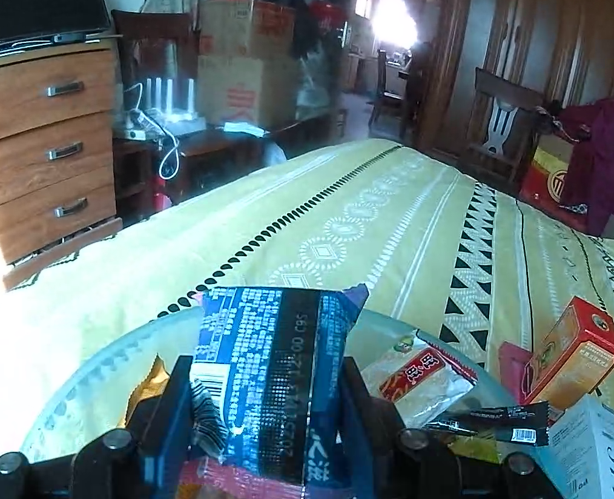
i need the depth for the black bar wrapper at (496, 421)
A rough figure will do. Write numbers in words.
twenty-three centimetres
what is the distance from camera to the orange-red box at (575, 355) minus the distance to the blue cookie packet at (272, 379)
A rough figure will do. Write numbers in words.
twenty-three centimetres
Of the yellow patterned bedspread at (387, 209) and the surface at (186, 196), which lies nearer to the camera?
the yellow patterned bedspread at (387, 209)
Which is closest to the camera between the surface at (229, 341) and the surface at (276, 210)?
the surface at (229, 341)
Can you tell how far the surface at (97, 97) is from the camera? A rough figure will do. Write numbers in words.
eighty-five centimetres
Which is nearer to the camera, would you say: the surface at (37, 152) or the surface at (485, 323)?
the surface at (485, 323)
